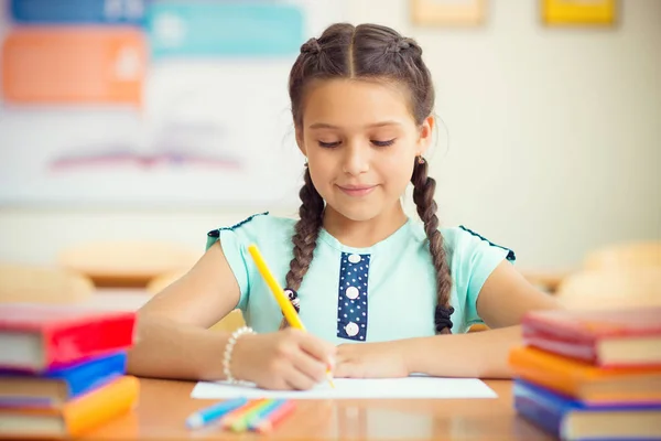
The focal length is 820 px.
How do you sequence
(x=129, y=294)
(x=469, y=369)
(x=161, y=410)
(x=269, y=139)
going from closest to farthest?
(x=161, y=410)
(x=469, y=369)
(x=129, y=294)
(x=269, y=139)

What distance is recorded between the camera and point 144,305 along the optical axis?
122cm

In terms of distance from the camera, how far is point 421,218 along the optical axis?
4.88 feet

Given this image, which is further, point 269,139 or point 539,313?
point 269,139

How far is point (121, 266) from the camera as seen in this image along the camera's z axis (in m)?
3.50

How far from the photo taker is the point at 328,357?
904 millimetres

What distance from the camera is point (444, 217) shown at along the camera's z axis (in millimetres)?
3660

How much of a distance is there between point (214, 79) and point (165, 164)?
17.2 inches

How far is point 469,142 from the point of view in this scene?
3625 millimetres

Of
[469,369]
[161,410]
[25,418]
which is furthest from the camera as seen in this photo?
[469,369]

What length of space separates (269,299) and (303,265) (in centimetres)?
9

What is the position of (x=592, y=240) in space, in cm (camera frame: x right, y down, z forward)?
(116, 9, 363)

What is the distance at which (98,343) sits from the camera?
74 cm

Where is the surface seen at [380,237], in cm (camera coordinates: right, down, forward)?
(9, 3, 146)

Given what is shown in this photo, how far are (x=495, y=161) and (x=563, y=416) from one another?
303 cm

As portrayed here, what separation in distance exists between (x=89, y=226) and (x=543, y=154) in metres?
2.04

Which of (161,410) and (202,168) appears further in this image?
(202,168)

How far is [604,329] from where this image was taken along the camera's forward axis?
2.23 feet

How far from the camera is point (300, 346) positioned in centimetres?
92

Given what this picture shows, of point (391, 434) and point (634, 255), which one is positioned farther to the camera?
point (634, 255)

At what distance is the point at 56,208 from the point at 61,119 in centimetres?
40

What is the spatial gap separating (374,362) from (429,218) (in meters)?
0.49

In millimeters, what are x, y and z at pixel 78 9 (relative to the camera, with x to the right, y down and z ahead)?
(-1121, -939, 3648)
